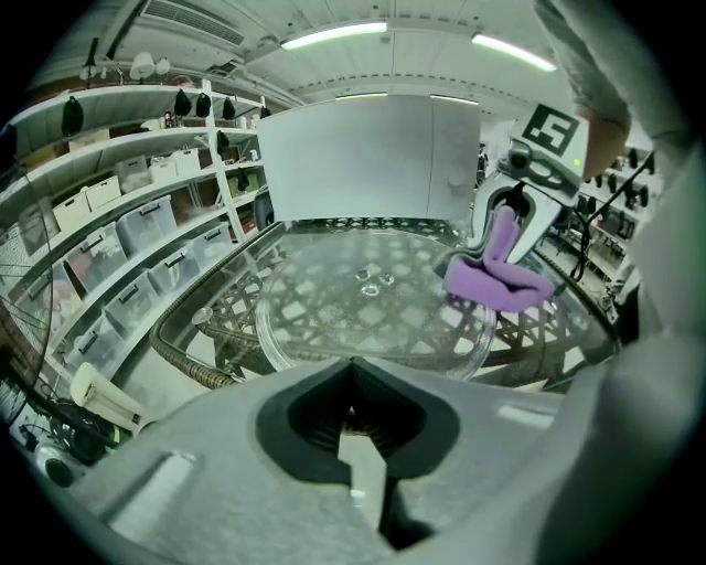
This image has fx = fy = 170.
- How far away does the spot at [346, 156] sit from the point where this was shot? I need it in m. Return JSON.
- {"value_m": 0.282}
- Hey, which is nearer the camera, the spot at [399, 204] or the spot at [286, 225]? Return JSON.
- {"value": "spot at [399, 204]"}
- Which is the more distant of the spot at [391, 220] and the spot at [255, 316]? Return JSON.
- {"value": "spot at [391, 220]"}
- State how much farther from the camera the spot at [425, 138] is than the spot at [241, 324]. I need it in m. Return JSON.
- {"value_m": 0.072}
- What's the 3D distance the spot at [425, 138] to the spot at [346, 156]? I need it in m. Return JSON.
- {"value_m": 0.152}
